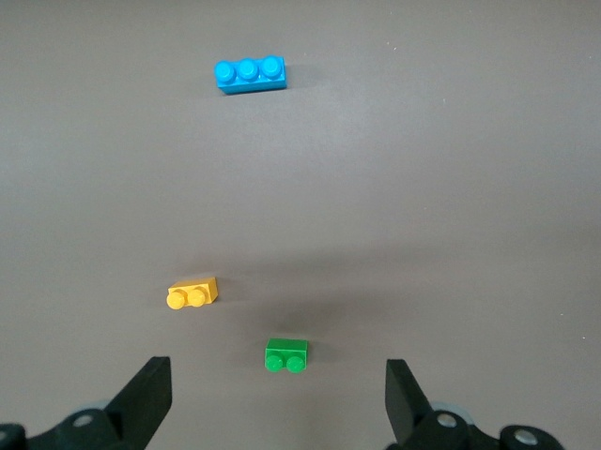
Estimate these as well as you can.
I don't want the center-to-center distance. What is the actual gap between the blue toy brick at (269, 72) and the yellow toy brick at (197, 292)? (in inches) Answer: 11
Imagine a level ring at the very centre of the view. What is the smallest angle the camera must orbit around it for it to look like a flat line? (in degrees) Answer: 82
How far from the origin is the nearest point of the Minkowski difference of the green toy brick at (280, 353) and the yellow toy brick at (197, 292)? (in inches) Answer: 4
